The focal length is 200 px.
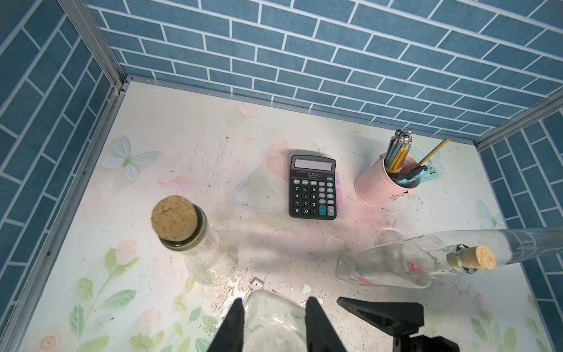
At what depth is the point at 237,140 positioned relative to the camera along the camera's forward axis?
52.4 centimetres

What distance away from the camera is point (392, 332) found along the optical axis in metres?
0.209

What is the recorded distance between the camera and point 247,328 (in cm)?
30.6

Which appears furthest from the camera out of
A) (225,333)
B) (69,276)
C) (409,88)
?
(409,88)

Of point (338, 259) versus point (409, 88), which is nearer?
point (338, 259)

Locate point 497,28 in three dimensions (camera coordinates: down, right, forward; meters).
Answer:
(-0.304, 0.448, 0.400)

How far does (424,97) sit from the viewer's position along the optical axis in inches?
21.90

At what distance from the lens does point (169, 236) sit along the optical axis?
0.335ft

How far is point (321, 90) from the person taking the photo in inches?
21.85

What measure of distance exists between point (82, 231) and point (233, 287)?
0.316 metres

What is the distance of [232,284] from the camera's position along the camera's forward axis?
400mm

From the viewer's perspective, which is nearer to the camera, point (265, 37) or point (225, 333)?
point (225, 333)

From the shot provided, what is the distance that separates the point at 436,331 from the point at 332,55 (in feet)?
2.099

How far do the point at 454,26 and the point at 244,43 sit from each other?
440mm

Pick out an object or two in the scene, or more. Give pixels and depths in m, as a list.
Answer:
- corked jar (188, 240): 0.112 m
- small corked bottle (411, 267): 0.267 m

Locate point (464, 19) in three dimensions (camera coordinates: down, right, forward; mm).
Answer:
(-313, 373, 390)

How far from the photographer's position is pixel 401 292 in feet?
1.501

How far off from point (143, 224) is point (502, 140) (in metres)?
1.057
